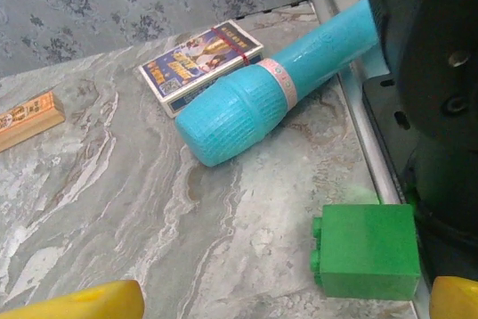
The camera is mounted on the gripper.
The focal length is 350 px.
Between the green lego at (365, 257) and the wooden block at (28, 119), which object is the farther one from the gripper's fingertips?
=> The wooden block.
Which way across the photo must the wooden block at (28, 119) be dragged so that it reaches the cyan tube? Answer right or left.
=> Right.
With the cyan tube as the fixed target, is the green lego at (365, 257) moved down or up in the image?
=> Up.
